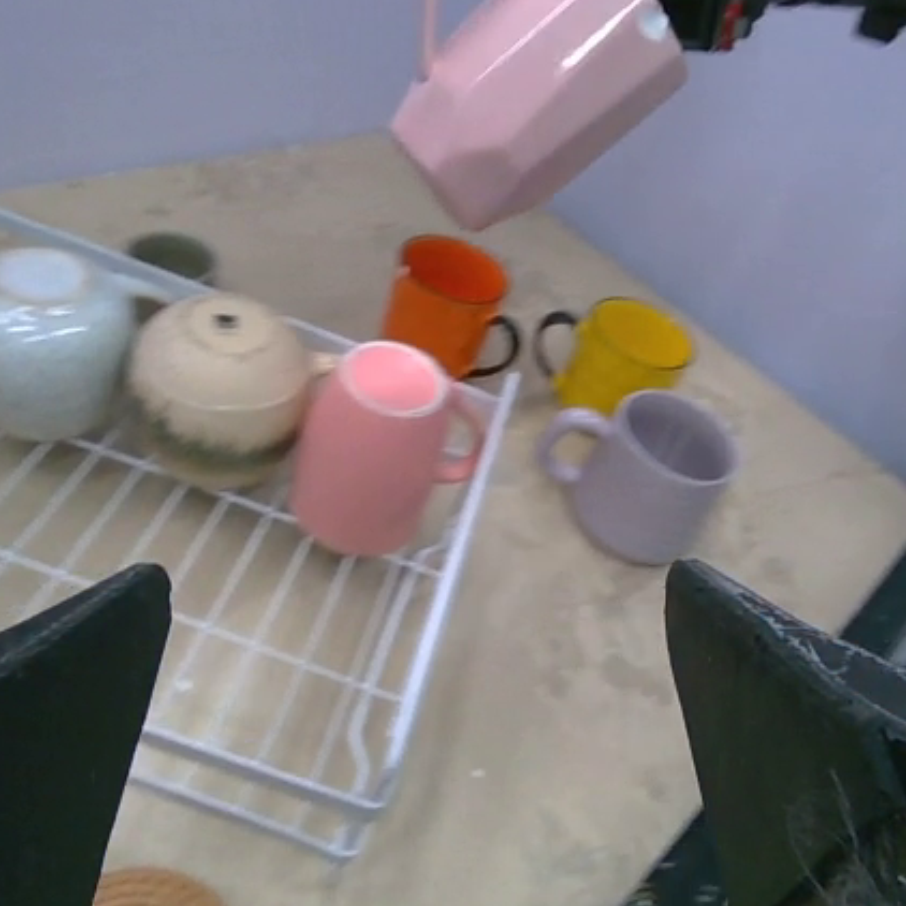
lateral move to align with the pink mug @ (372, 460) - left 36 mm
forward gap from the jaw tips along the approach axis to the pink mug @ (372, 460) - 199 mm
